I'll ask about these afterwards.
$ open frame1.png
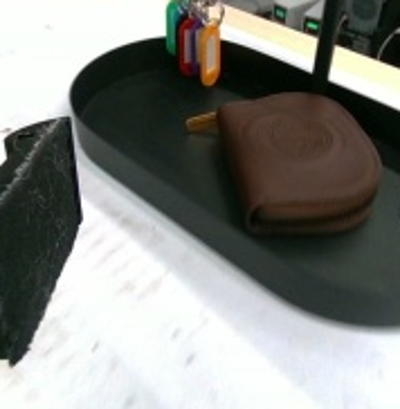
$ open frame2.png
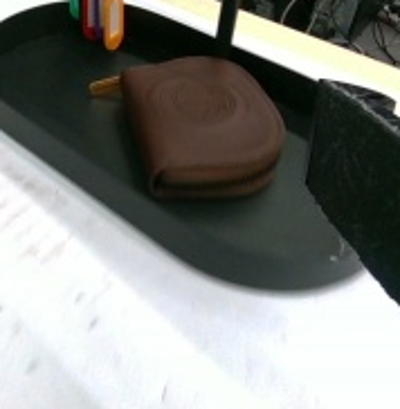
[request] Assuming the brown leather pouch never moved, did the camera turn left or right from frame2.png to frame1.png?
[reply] left
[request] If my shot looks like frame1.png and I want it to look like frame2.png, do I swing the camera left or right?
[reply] right
